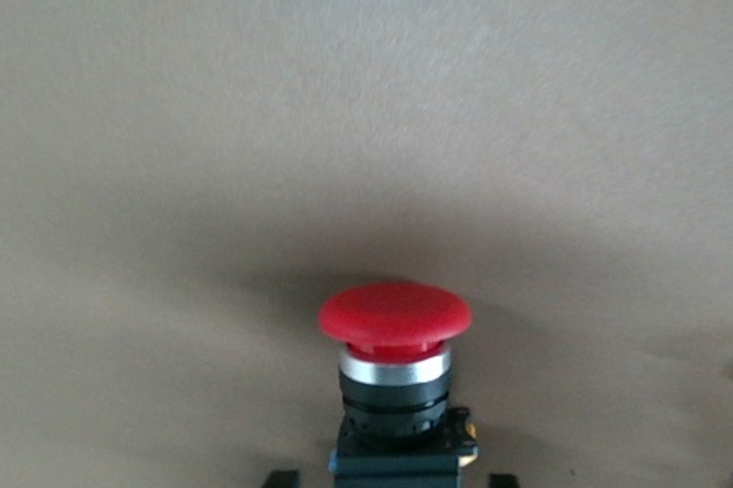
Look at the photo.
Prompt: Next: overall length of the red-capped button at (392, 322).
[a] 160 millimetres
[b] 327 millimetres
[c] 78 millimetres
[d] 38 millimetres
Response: d

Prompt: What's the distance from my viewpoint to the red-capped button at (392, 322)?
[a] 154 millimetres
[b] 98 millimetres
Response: a

